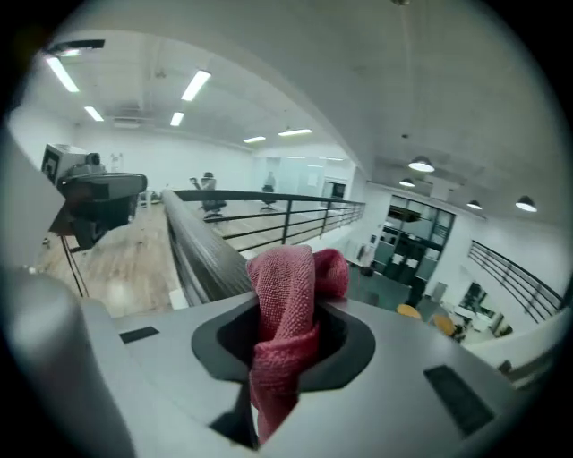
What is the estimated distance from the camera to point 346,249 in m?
7.891

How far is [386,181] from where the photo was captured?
5.828 metres

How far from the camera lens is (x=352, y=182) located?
14.233ft

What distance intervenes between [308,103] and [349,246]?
7860mm

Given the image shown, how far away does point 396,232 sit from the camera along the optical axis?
246.16 inches

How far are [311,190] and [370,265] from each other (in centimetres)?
564.9

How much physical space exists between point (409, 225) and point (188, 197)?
28.844 ft

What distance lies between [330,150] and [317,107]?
3.809m

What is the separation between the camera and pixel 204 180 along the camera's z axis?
4031 mm

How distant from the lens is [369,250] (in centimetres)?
698.3

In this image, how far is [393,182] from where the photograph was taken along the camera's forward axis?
5.601 metres

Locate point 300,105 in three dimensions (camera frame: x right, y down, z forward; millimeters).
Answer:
(183, -1595, 1416)

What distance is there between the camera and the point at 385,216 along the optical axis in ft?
20.738

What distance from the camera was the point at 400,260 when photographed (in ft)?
20.230

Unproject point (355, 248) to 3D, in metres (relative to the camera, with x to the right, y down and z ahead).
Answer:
(4.160, 1.303, 7.533)

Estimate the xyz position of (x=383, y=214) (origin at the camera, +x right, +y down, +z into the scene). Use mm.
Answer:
(5229, -662, 6357)
